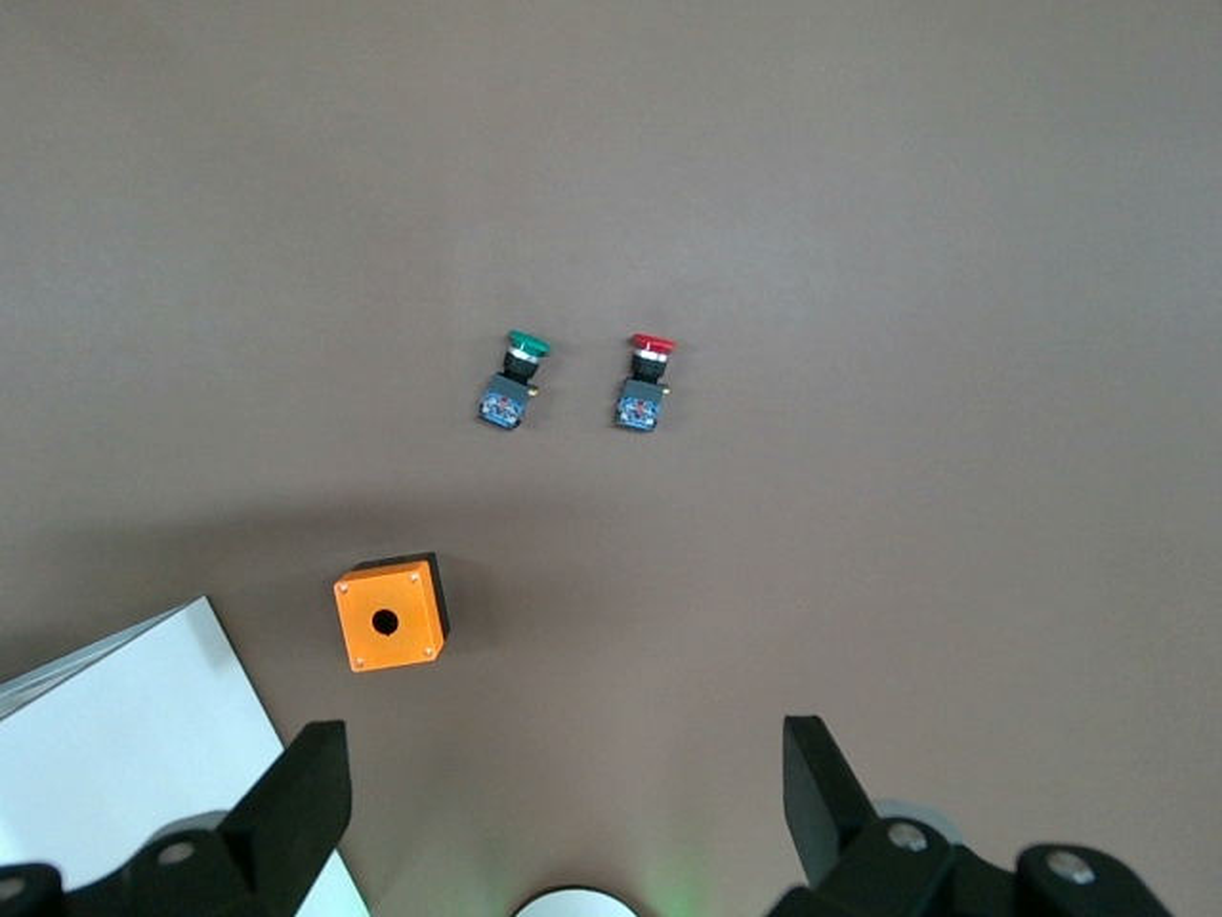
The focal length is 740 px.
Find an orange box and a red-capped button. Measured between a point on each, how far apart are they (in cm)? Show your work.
Orange box: pixel (388, 600), depth: about 60.6 cm
Red-capped button: pixel (646, 342), depth: about 62.1 cm
Offset in the image plane: about 30.1 cm
Depth offset = 62.1 - 60.6 = 1.5 cm
Distance = sqrt(offset in the image plane^2 + depth offset^2) = sqrt(30.1^2 + 1.5^2) = 30.1 cm
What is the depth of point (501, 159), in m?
0.618
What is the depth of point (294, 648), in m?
0.674
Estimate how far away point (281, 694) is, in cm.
67.9
